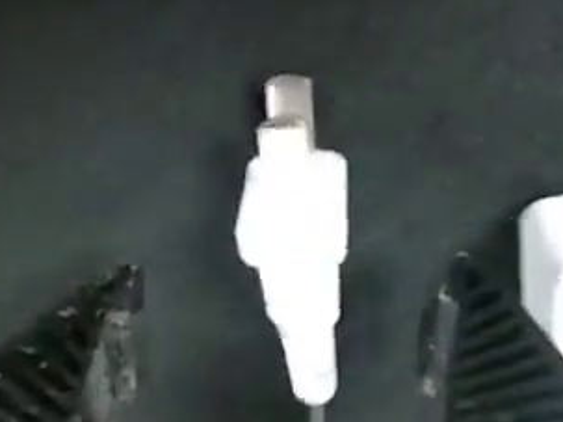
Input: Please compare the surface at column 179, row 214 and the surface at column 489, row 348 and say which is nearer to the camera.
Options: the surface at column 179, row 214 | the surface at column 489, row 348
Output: the surface at column 489, row 348
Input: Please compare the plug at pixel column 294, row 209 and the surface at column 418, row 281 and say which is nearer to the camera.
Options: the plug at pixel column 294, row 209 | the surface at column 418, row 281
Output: the plug at pixel column 294, row 209
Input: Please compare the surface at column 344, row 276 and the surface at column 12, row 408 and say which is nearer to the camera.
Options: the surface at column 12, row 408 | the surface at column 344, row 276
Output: the surface at column 12, row 408
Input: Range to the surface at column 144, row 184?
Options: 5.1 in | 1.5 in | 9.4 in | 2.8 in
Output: 5.1 in
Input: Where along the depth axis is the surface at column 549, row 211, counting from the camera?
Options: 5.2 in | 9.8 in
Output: 5.2 in
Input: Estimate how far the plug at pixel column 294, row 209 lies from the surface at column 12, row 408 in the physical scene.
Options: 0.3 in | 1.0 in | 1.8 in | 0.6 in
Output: 1.8 in
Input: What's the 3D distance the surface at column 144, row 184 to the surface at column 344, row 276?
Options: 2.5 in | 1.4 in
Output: 1.4 in
